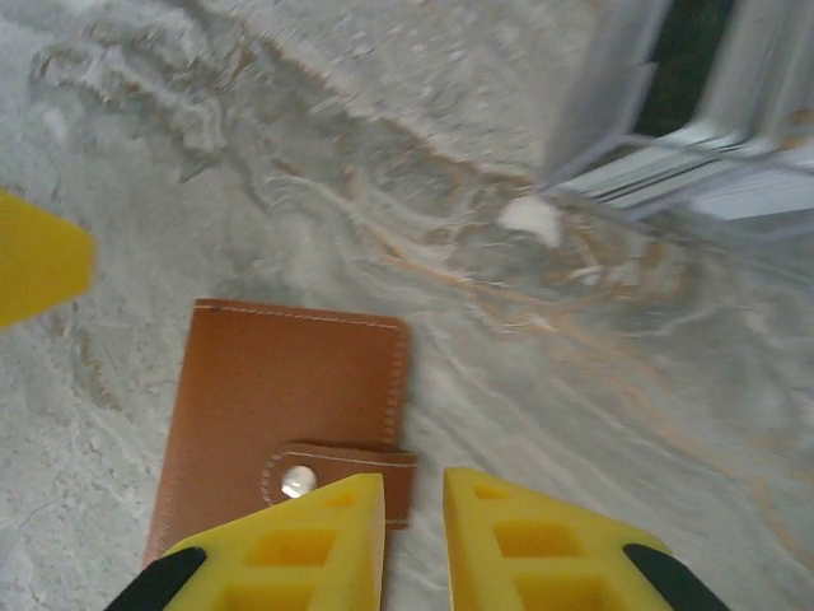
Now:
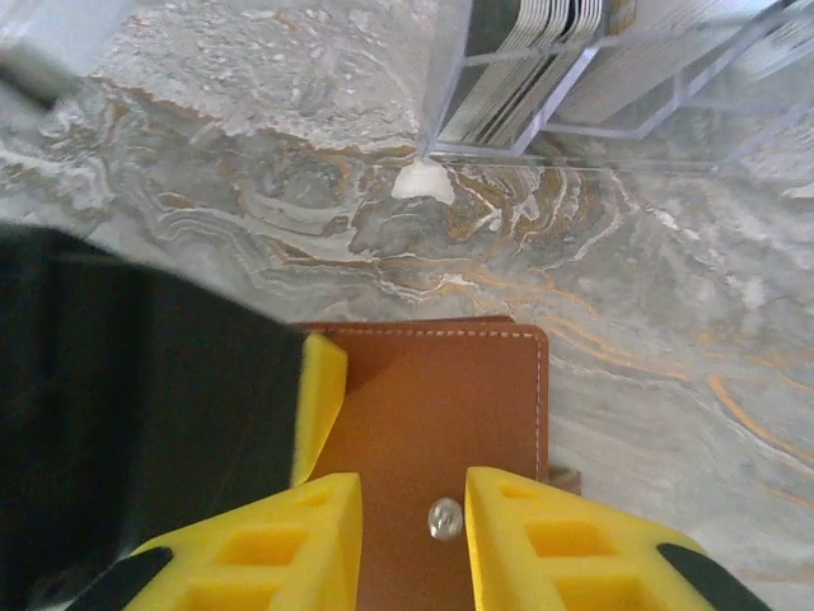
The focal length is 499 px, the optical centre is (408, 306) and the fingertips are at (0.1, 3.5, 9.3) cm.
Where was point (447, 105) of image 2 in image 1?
[586, 161]
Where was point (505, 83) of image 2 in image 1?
[653, 164]
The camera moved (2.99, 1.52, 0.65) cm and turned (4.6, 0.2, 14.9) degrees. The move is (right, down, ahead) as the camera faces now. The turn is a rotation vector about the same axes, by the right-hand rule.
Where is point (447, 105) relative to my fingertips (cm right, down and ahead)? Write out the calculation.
In image 1: (586, 161)
Lens distortion: small
Corrected for the turn = (586, 161) rotated by (-4.6, -0.2, -14.9) degrees = (543, 164)
Disparity in x = 543 - 447 = 96 px
Pixels from centre = 543 - 408 = 135 px
Depth = (focal length × move right - pixels from centre × move ahead) / disparity = (499 × 2.99 - 135 × 0.65) / 96 = (1492.01 - 87.75) / 96 = 1404.26 / 96 = 14.6 cm
Right of the camera = (x - centre x) × depth / focal length = (447 - 408) × 14.6 / 499 = 1.1 cm
Down from the camera = (y - centre y) × depth / focal length = (105 - 306) × 14.6 / 499 = -5.9 cm
From the fingertips = (right, down, depth) - fingertips = (1.1, -5.9, 14.6) - (0.1, 3.5, 9.3) = (1.0, -9.4, 5.3) cm
Between the fingers? no
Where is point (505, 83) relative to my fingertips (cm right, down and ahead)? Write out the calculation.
In image 1: (653, 164)
Lens distortion: small
Corrected for the turn = (653, 164) rotated by (-4.6, -0.2, -14.9) degrees = (607, 150)
Disparity in x = 607 - 505 = 102 px
Pixels from centre = 607 - 408 = 199 px
Depth = (focal length × move right - pixels from centre × move ahead) / disparity = (499 × 2.99 - 199 × 0.65) / 102 = (1492.01 - 129.35) / 102 = 1362.66 / 102 = 13.4 cm
Right of the camera = (x - centre x) × depth / focal length = (505 - 408) × 13.4 / 499 = 2.6 cm
Down from the camera = (y - centre y) × depth / focal length = (83 - 306) × 13.4 / 499 = -6.0 cm
From the fingertips = (right, down, depth) - fingertips = (2.6, -6.0, 13.4) - (0.1, 3.5, 9.3) = (2.5, -9.5, 4.1) cm
Between the fingers? no
